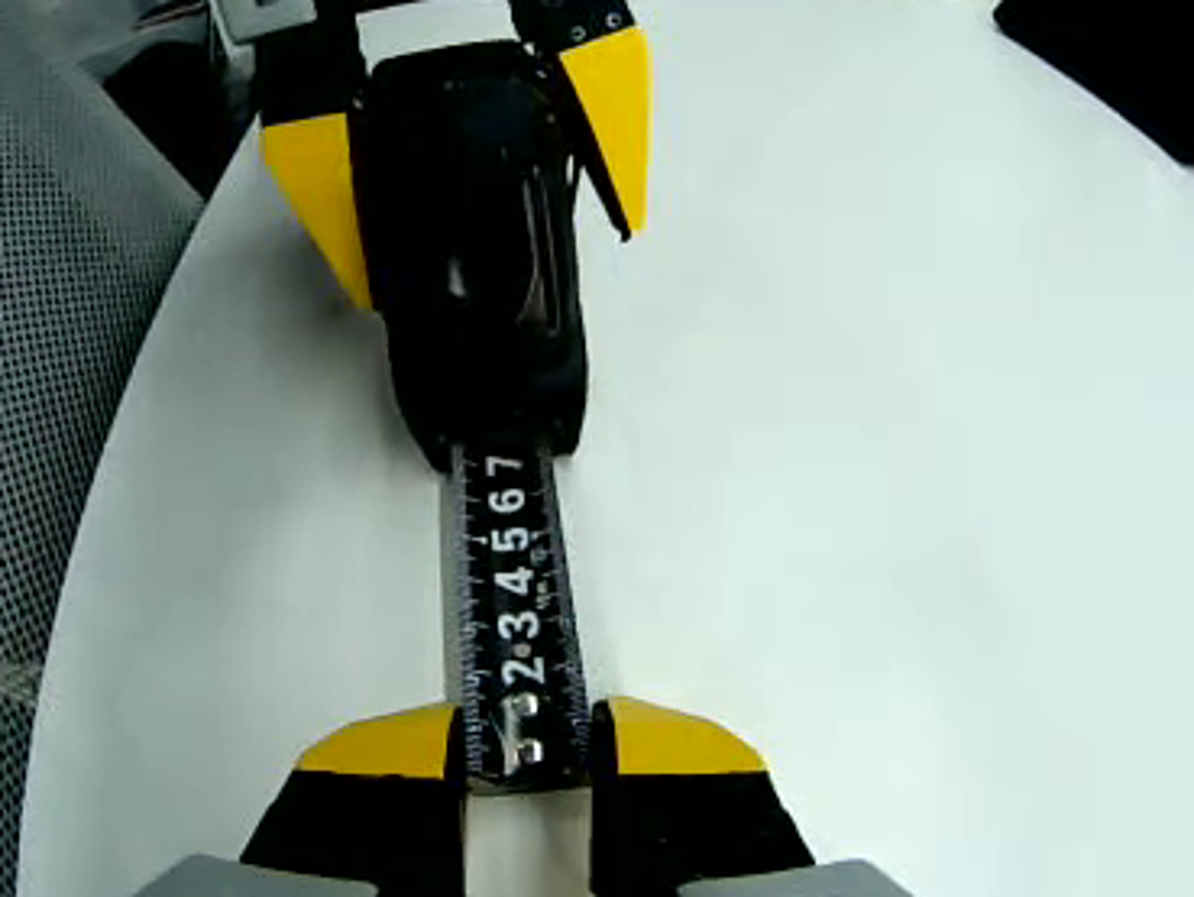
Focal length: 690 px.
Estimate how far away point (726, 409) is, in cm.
17.7
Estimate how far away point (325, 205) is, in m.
0.16
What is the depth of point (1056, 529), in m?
0.14
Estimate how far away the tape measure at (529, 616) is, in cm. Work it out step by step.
Real size ~ 2.2 cm
Edge pixels: (459, 623), (571, 612)
Apparent size = sqrt((571 - 459)**2 + (623 - 612)**2) = 113 px
Depth = focal length * real size / apparent size = 690 * 2.2 / 113 = 13.4 cm
